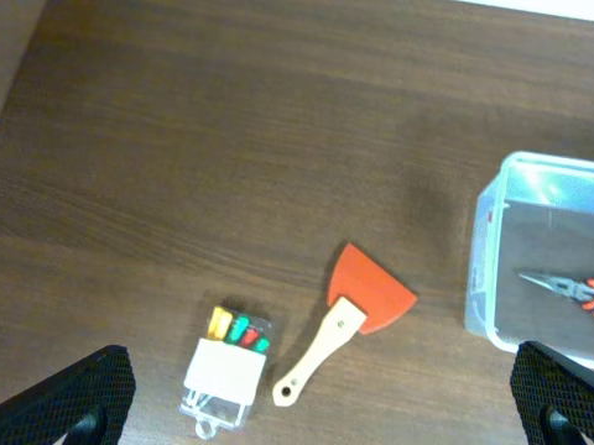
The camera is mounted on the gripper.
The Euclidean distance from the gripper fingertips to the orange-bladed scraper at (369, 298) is 13.8 inches.
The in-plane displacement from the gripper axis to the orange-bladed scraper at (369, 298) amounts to 1.9 inches right and 7.7 inches down.
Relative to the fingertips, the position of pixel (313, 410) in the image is lower.
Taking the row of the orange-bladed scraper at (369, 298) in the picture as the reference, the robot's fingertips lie below it.
